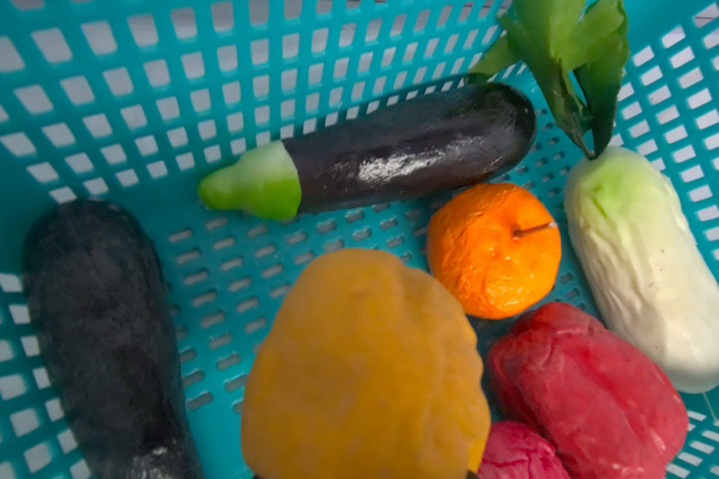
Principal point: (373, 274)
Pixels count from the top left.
What are the coordinates, in m, of the white cabbage in a camera-centered frame with axes x right, y up, z backward?
(0.133, 0.002, -0.187)

Give me the signed offset of the eggplant from the camera along each of the axes x right, y up, z backward, in m.
(0.018, 0.049, -0.164)

x, y, z in m of the yellow-orange mango relative to the camera (x right, y up, z backward)?
(-0.001, -0.018, -0.073)

